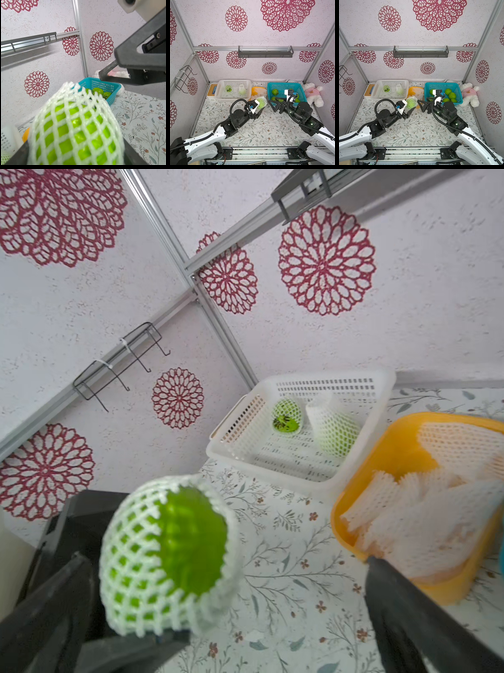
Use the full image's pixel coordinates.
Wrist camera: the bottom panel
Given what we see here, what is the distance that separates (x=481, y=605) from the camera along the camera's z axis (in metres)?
0.332

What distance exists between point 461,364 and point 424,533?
38.3 centimetres

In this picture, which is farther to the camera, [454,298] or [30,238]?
[30,238]

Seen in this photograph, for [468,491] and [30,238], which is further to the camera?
[30,238]

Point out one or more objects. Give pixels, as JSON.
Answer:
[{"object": "white foam net", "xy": [130, 618]}]

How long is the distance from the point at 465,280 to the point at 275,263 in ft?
1.178

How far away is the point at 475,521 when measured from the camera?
1.041 ft

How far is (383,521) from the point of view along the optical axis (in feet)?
1.210

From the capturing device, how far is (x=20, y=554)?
0.487 feet

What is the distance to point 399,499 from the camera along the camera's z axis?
1.339ft

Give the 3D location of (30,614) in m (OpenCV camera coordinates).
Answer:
(-0.055, 0.044, 0.066)

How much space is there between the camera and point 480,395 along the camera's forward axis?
0.523m

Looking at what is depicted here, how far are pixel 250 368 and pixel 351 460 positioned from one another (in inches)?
23.90

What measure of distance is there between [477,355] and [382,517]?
1.247 feet

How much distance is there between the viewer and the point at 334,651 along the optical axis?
1.194 ft

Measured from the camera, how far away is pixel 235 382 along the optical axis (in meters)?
0.970

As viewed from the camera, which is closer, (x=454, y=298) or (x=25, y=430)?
(x=454, y=298)

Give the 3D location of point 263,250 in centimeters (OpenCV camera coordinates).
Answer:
(2.3, -36.7, 64.5)
